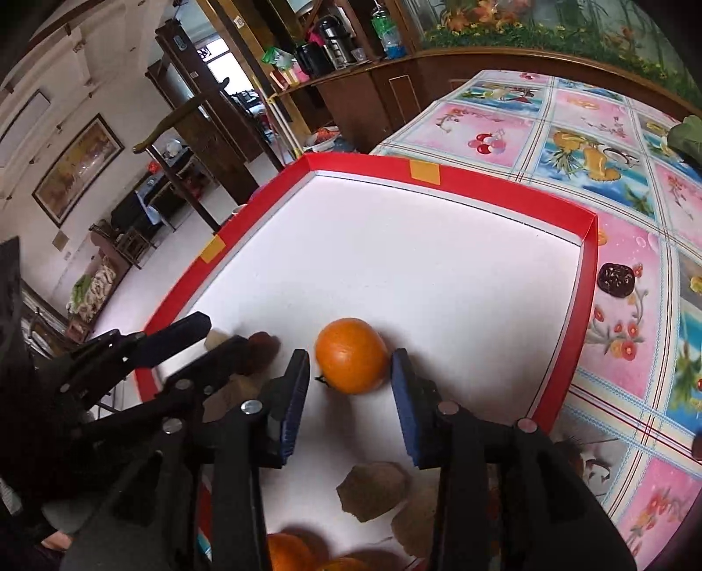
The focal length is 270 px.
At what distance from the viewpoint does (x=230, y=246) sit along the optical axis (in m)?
0.23

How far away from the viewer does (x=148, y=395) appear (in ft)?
0.51

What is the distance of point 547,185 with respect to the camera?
16.1 centimetres

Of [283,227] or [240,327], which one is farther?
[283,227]

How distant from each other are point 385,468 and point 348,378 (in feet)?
0.14

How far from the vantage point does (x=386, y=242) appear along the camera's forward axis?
0.583 feet

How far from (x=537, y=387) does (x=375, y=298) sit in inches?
4.00

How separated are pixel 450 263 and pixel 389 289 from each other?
0.04m

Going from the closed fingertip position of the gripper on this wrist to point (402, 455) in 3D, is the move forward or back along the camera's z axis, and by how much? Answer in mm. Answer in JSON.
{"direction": "back", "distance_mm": 26}

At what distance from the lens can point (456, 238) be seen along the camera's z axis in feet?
0.52

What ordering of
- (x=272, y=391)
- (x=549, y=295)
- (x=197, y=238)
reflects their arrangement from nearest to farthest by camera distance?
1. (x=272, y=391)
2. (x=549, y=295)
3. (x=197, y=238)

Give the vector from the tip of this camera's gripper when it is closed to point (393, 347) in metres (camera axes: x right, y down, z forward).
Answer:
(0.022, -0.007, 0.006)

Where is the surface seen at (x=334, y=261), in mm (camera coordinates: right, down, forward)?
(-9, -19, 184)

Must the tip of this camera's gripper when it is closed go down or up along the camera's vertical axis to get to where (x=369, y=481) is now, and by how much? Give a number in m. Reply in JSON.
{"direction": "down", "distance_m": 0.039}

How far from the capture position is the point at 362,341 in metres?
0.11

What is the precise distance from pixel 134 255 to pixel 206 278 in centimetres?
389.8

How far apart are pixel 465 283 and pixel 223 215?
268.6 cm

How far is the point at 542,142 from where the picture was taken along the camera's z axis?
0.19 meters

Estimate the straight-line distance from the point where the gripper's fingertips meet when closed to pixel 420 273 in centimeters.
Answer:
6.7

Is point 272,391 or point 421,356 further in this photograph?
point 421,356

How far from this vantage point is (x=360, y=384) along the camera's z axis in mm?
112

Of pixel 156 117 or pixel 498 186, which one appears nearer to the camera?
pixel 498 186

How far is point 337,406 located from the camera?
0.418ft

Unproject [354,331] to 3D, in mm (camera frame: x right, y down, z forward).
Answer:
(3, 18, 116)

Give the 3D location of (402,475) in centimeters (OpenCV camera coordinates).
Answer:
(2.3, 7.8, 9.2)

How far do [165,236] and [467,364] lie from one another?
386.4 centimetres

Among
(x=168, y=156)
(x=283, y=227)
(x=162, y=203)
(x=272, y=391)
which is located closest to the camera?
(x=272, y=391)
